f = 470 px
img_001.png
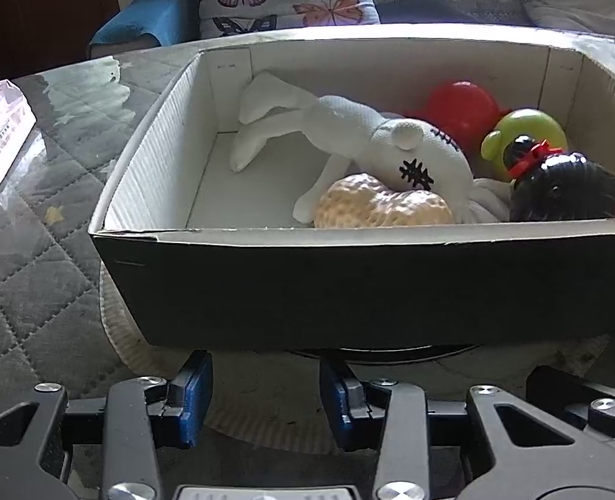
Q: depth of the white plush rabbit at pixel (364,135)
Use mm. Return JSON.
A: {"result_mm": 238}
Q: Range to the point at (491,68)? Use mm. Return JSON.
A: {"result_mm": 291}
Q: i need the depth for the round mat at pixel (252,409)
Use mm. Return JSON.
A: {"result_mm": 181}
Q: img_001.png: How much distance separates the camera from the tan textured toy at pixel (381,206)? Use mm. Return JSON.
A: {"result_mm": 205}
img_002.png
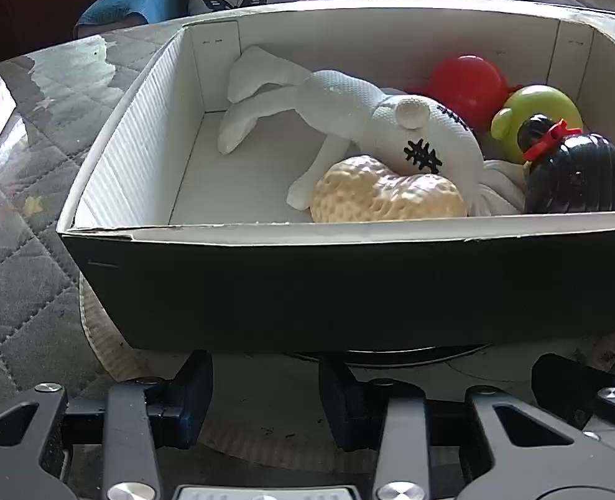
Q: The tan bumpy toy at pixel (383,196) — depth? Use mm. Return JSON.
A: {"result_mm": 182}
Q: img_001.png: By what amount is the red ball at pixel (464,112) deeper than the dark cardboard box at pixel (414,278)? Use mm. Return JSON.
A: {"result_mm": 104}
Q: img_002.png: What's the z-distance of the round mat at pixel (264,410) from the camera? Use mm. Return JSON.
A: {"result_mm": 166}
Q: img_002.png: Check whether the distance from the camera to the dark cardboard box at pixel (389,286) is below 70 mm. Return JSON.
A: {"result": false}
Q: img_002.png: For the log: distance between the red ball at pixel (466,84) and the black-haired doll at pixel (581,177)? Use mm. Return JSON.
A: {"result_mm": 106}
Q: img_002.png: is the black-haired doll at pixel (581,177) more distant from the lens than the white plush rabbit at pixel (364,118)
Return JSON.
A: {"result": false}
